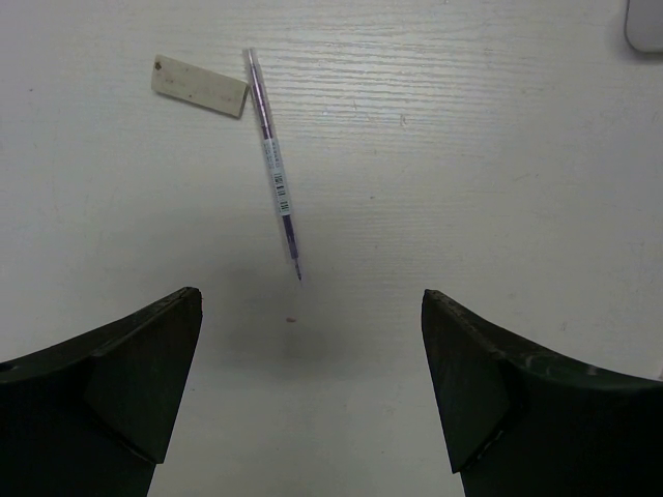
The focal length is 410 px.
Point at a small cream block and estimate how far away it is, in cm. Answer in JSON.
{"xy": [201, 87], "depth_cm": 23.7}
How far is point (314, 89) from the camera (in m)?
0.250
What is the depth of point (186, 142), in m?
0.254
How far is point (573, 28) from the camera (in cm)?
24.8
